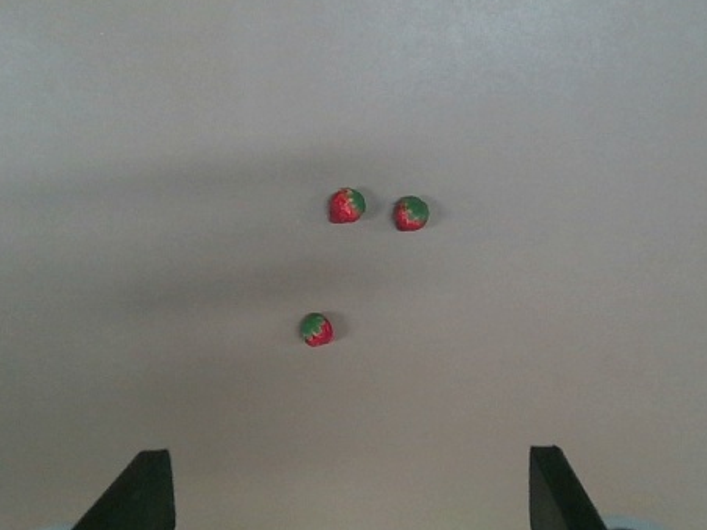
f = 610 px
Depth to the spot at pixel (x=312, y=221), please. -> 60.1 cm
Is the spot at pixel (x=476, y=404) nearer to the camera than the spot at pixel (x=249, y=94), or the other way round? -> the spot at pixel (x=249, y=94)
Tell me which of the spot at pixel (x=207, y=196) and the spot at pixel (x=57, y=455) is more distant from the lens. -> the spot at pixel (x=57, y=455)
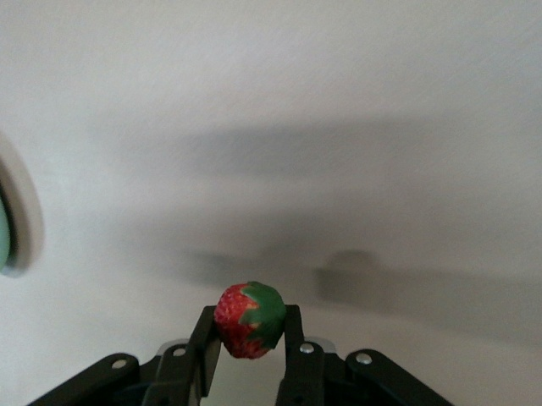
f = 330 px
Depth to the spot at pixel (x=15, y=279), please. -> 40.5 cm
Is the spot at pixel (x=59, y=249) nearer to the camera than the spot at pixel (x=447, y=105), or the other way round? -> the spot at pixel (x=447, y=105)
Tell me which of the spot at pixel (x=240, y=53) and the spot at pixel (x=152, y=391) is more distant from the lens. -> the spot at pixel (x=240, y=53)
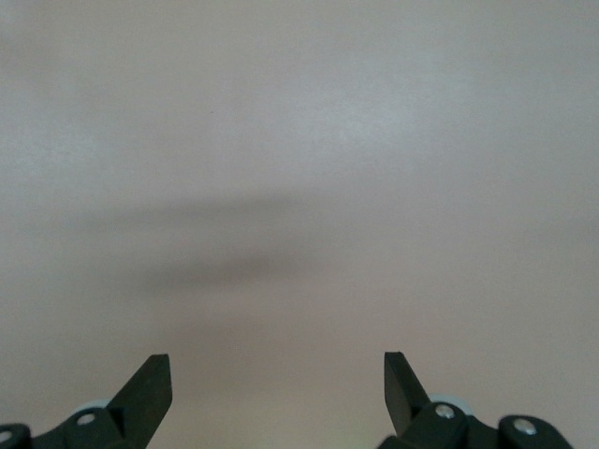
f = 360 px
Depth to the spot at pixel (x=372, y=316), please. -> 61.8 cm
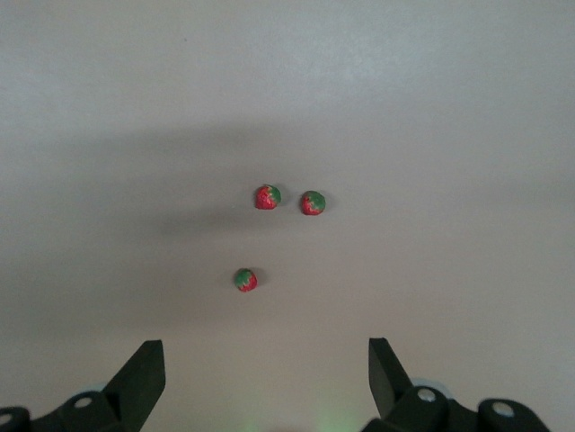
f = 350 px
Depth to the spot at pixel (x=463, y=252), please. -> 51.8 cm
